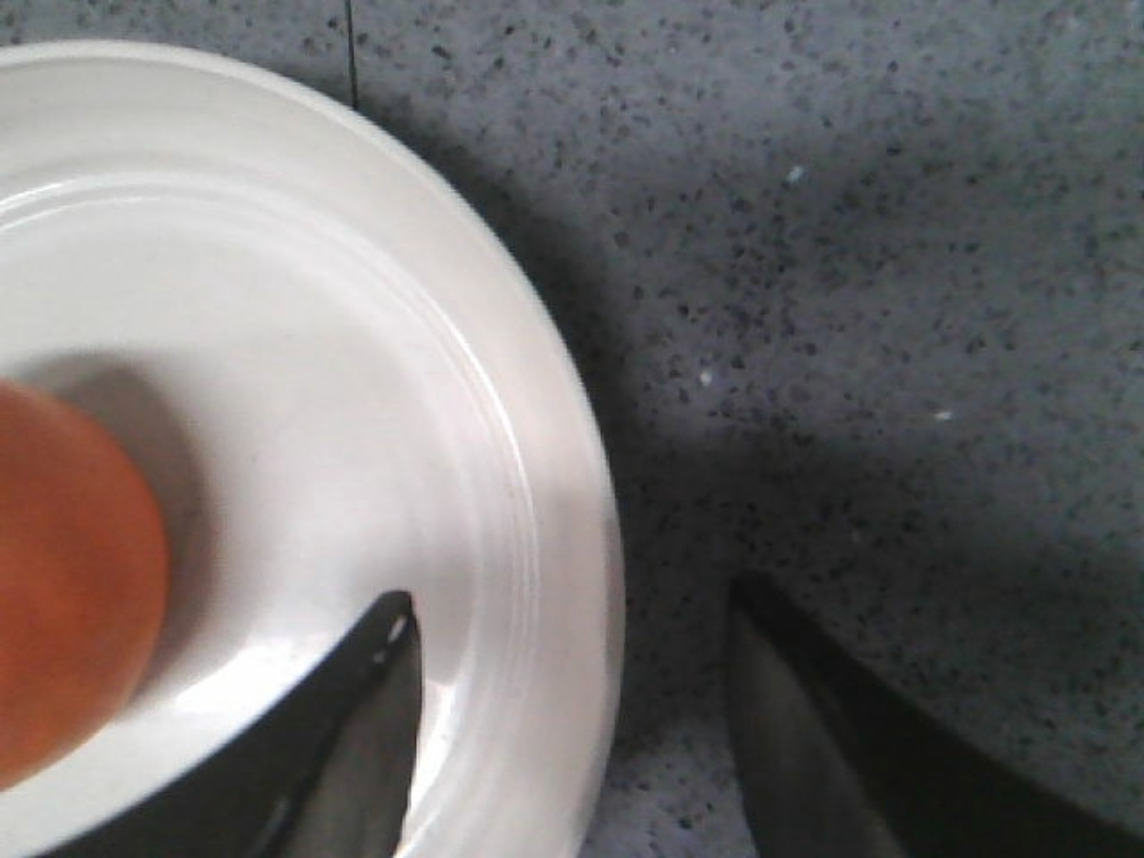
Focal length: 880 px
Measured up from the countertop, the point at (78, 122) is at 0.019 m.
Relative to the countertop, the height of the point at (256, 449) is 0.000 m.
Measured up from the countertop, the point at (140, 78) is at 0.025 m.
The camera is 0.181 m above the countertop.
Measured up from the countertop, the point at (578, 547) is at 0.020 m.
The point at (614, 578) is 0.025 m above the countertop.
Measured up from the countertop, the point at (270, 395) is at 0.000 m.
